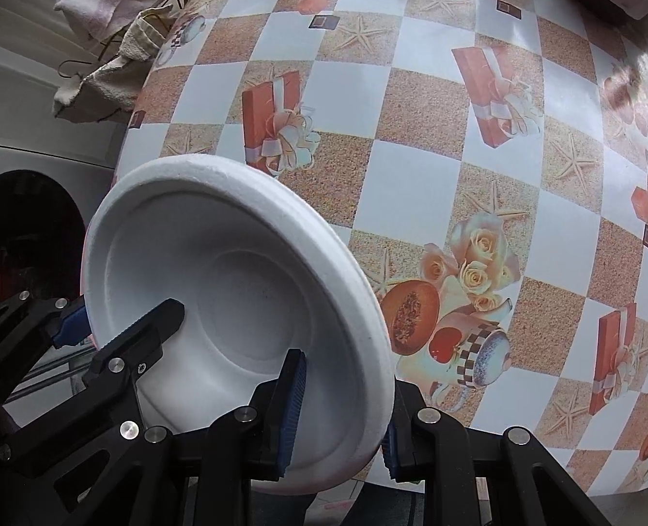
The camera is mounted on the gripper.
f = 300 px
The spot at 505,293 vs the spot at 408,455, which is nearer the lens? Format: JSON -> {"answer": "spot at 408,455"}
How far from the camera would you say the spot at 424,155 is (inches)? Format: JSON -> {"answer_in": 8.3}
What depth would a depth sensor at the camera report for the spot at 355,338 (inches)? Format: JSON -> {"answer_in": 2.8}
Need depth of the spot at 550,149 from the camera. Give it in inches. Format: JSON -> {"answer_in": 7.2}
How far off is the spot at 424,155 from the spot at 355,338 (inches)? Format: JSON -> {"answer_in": 7.2}
